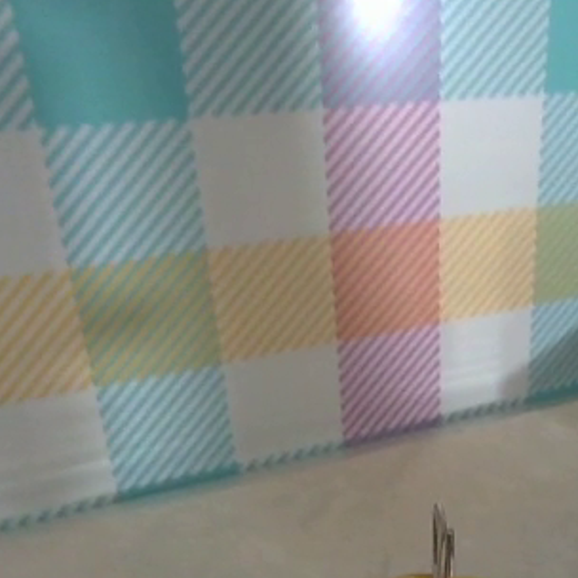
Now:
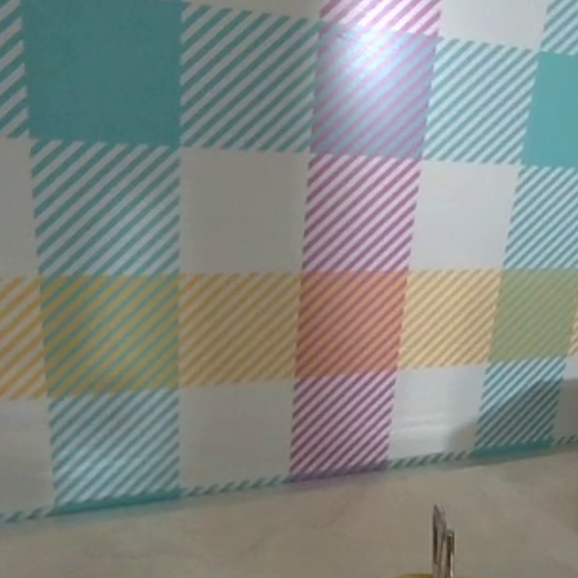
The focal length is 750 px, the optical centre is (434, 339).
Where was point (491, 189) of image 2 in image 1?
[516, 123]
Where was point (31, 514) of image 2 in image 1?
[96, 502]
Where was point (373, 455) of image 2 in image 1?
[426, 411]
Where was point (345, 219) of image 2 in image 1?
[367, 173]
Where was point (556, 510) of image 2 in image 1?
out of view
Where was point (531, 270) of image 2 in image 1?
[568, 204]
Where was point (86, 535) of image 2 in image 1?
[150, 518]
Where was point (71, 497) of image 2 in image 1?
[132, 482]
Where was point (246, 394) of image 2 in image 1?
[290, 363]
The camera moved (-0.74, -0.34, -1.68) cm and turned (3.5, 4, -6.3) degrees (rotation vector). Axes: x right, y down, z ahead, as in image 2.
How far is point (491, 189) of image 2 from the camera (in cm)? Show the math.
In image 1: (516, 123)
Lens distortion: small
With the camera's turn undone = (516, 123) rotated by (-3.5, -4, 6.3) degrees = (483, 180)
Parallax in y = 180 - 189 = -9 px, too small to triangulate
Depth by eye ~ 59.9 cm
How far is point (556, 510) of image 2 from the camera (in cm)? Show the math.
In image 1: out of view, so can't triangulate
Depth by eye ~ 60.5 cm
